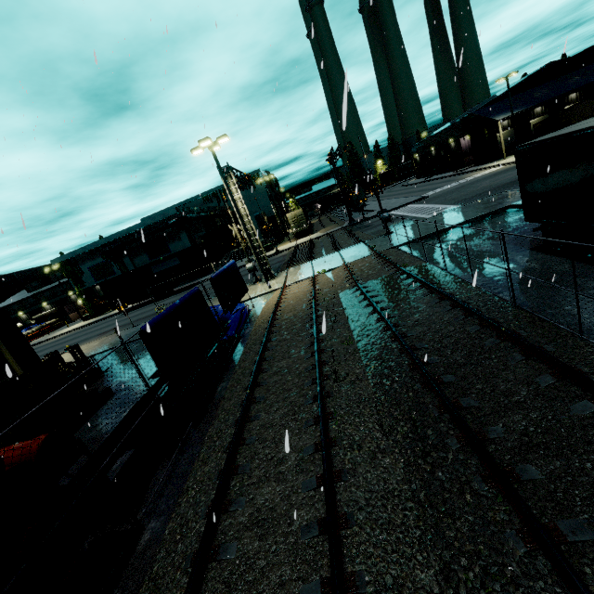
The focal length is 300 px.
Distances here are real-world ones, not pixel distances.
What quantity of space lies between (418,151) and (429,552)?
269ft

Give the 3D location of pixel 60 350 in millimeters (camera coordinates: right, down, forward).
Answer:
(-25264, 5708, 31766)

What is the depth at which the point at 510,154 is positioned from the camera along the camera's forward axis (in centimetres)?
4778

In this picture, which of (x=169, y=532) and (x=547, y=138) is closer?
(x=169, y=532)

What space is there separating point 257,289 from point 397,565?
765 inches

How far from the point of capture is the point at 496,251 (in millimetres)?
13094

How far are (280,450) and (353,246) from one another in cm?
1989

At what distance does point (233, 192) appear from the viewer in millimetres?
21703

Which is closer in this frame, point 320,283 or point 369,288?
point 369,288

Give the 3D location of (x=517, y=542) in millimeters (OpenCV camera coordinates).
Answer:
(2534, 2822, 3414)

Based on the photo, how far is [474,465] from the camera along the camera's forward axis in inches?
174

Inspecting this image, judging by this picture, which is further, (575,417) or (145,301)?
(145,301)

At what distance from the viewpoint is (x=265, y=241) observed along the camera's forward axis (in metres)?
51.2

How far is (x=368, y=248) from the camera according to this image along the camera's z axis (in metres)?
21.2

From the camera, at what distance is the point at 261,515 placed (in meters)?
4.95

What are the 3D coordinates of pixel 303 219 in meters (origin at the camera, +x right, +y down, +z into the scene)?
(1.06, -11.75, 45.03)

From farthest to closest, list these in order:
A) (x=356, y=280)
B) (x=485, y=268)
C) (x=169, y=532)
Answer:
1. (x=356, y=280)
2. (x=485, y=268)
3. (x=169, y=532)

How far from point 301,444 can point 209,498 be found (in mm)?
1983

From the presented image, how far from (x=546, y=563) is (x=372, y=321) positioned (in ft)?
23.7

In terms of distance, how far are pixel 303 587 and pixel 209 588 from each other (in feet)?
4.72

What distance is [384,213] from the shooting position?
2253cm

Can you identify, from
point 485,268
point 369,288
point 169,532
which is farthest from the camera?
point 369,288

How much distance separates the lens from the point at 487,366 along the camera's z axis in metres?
6.22
